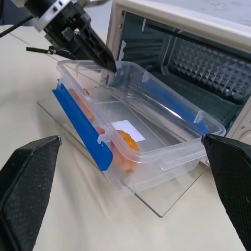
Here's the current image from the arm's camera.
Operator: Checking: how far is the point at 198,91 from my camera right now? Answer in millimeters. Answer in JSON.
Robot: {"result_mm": 420}
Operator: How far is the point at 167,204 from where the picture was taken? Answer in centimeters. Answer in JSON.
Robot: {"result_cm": 24.7}
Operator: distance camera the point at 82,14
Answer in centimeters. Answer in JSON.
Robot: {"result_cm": 25.1}
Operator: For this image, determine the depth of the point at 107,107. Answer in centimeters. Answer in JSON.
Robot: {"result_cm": 34.5}
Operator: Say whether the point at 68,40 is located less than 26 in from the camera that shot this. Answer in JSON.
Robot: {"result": true}
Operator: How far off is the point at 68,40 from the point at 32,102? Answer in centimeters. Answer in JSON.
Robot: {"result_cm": 15.4}
